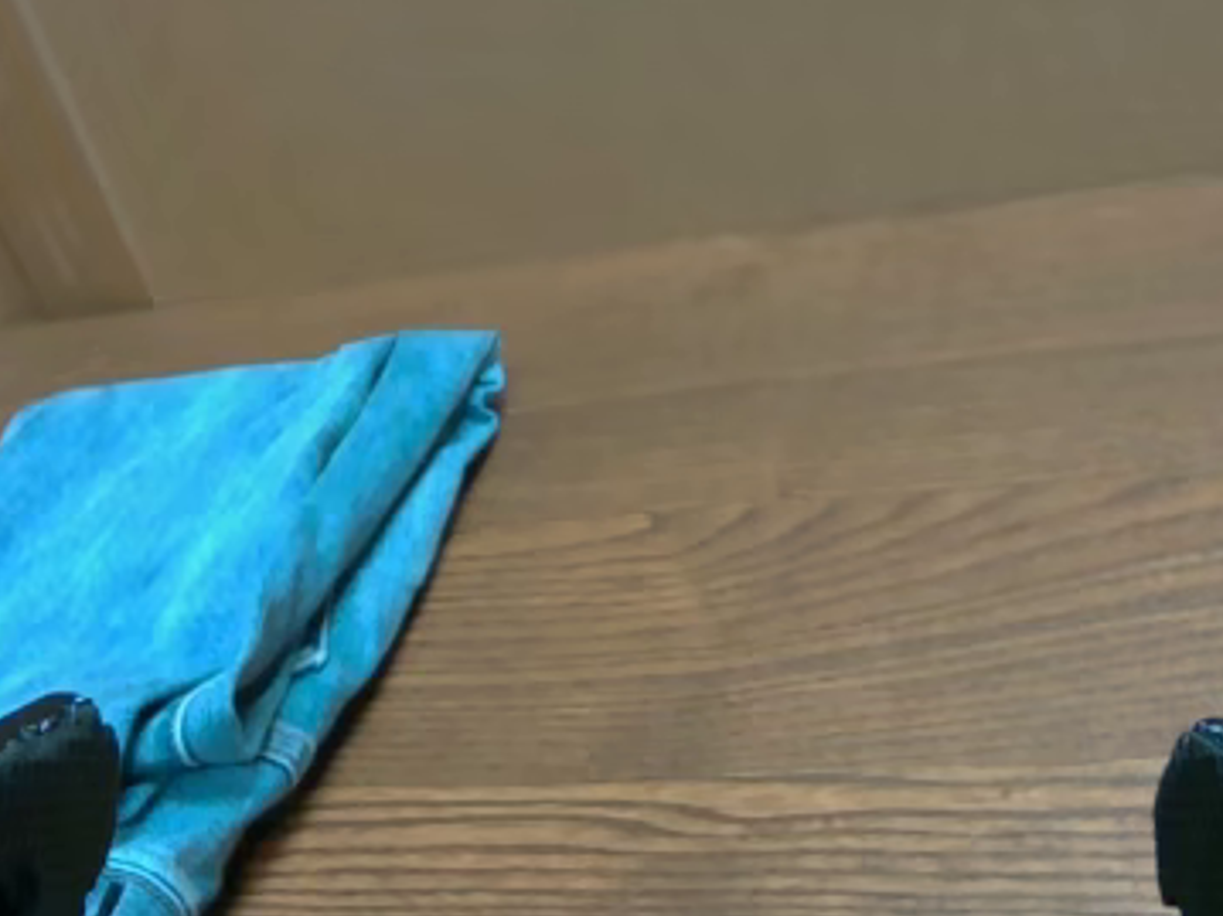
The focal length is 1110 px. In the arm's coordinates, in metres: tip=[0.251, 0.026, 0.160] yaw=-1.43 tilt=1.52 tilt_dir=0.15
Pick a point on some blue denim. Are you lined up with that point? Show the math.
Blue denim: pixel (172, 563)
Going straight down, the gripper lands: below the picture
Error right in the picture ≈ -0.189 m
Error up in the picture ≈ 0.229 m
Picture right, in the arm's axes = (cos(yaw), sin(yaw)) = (cos(-1.43), sin(-1.43)) = (0.140, -0.990)
Picture up, in the arm's axes = (-sin(yaw), cos(yaw)) = (0.990, 0.140)
Move = error right * picture right + error up * picture up = -0.189 * (0.140, -0.990) + 0.229 * (0.990, 0.140) = (0.200, 0.219) m
Goal = tip + move = (0.251, 0.026) + (0.200, 0.219) = (0.451, 0.245) m
Length of the move = sqrt(0.200^2 + 0.219^2) = 0.297 m
Lined up (within 0.02 m)? 0.297 >= 0.02, so no
